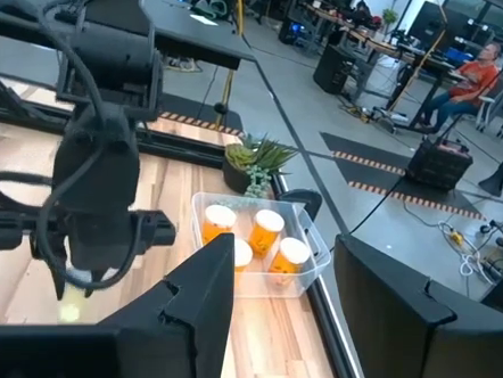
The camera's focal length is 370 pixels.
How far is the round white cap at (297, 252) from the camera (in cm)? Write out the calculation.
True size: about 4.3 cm
Opposite edges: (284, 239), (305, 260)
Size in pixels = sqrt((305 - 284)^2 + (260 - 239)^2) = 30 px
Depth = focal length * true size / size in pixels = 370 * 4.3 / 30 = 53.0 cm
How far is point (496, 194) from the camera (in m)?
4.13
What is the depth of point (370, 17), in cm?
490.5
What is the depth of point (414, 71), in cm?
447.7
